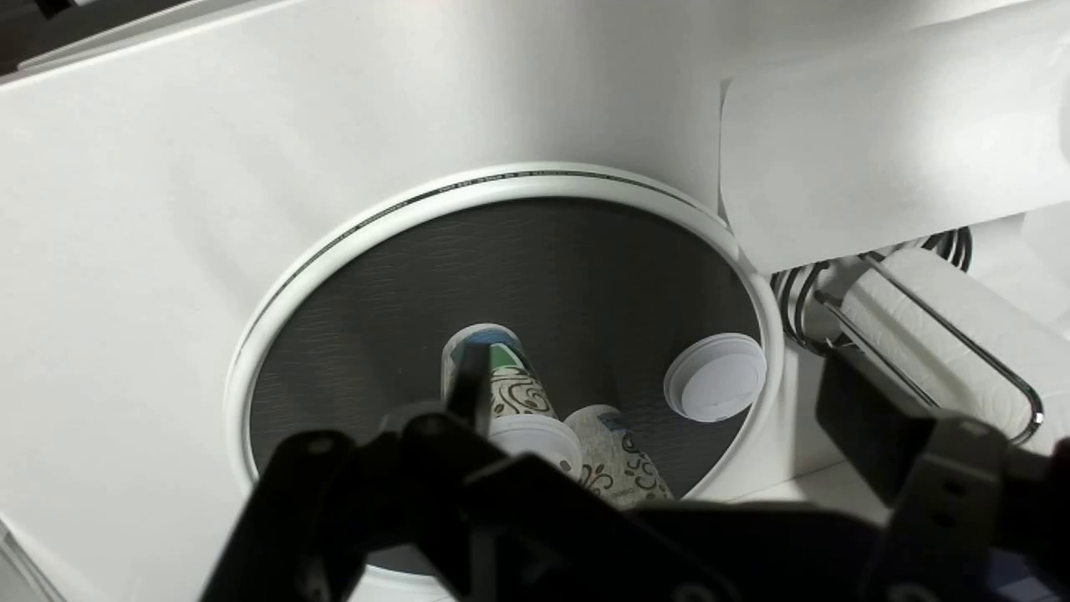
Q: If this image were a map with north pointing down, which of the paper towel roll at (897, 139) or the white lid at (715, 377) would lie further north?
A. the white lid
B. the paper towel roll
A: A
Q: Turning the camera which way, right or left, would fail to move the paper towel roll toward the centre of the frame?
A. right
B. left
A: B
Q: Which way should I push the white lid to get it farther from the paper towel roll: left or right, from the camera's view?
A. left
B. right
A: A
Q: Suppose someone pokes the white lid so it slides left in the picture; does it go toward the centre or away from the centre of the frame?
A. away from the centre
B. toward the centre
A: B
